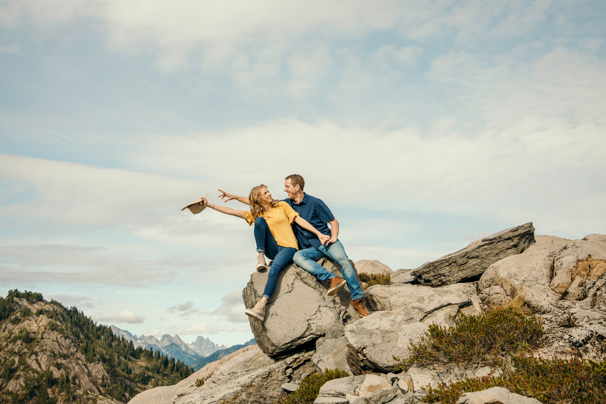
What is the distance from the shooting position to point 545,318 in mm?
7984

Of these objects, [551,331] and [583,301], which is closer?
[551,331]

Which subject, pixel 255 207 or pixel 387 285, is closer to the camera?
pixel 255 207

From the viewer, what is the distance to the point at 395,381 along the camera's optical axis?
6.94 meters

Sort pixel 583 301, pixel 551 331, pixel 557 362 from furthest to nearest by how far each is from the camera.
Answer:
pixel 583 301 > pixel 551 331 > pixel 557 362

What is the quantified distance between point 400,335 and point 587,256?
6.11 m

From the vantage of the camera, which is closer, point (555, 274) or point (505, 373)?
point (505, 373)

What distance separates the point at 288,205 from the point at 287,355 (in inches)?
167

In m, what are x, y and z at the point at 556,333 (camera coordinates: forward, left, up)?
(7.16, -5.06, -2.62)

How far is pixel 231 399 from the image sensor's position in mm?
8766

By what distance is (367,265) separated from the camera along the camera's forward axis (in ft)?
70.9

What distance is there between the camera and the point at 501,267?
1120cm

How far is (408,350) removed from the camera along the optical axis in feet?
25.4

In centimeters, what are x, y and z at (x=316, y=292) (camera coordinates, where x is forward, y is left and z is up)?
(1027, -39, -258)

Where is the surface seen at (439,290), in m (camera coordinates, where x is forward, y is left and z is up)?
(10.04, -3.83, -2.47)

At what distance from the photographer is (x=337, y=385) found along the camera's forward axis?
7.39 m

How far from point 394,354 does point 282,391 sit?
10.1 ft

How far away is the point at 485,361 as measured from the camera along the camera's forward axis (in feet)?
22.4

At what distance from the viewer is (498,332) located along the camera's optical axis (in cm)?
719

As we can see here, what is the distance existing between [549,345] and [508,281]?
12.8 ft

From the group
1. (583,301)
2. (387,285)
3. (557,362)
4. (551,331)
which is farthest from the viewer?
(387,285)

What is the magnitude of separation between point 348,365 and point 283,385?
5.60 feet

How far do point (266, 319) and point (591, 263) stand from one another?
8919 millimetres
